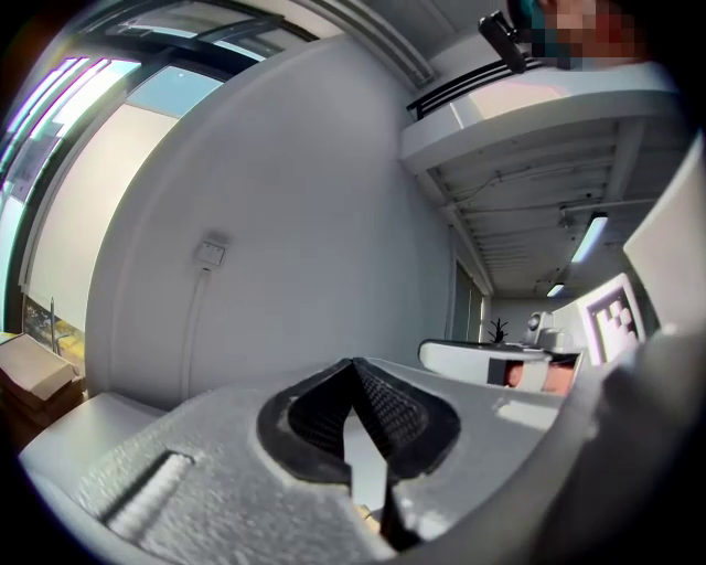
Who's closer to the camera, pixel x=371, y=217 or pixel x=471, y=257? Pixel x=371, y=217.
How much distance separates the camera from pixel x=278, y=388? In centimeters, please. About 51.4 centimetres.
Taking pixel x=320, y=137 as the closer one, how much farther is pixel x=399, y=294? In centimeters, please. About 32.8 centimetres.
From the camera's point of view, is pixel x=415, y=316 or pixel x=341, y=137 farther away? Pixel x=415, y=316.
